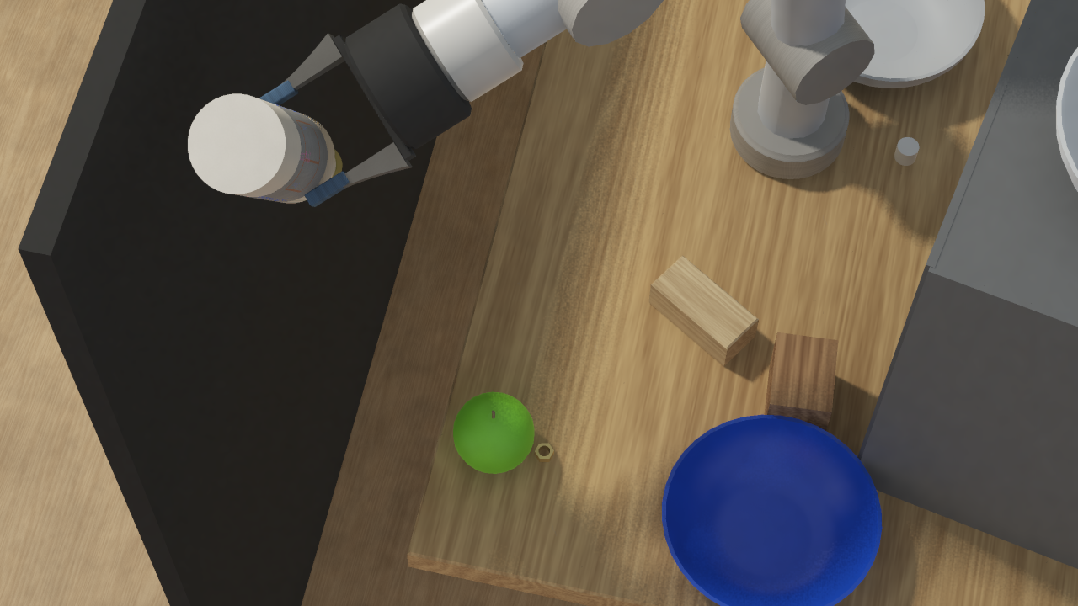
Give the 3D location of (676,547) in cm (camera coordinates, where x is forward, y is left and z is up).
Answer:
(159.5, -10.1, -17.9)

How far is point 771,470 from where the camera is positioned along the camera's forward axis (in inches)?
64.92

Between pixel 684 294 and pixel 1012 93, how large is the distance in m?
0.362

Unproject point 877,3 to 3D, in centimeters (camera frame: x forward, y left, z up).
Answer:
(185.1, -28.8, 25.5)

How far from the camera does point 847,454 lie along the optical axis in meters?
1.621

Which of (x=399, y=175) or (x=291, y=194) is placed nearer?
(x=291, y=194)

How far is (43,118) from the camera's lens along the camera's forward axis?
263.5cm

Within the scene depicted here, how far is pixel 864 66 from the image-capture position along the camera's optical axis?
1.673 m

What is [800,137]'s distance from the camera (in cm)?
175.3

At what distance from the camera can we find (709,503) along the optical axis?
1.637 metres

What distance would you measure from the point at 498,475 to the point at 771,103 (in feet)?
1.205

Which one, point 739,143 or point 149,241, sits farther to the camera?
point 739,143

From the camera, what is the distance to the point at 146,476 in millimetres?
1597

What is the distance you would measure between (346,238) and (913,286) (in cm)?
67.1

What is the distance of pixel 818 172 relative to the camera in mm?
1772

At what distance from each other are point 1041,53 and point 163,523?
74.6cm

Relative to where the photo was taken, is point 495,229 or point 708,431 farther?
point 495,229
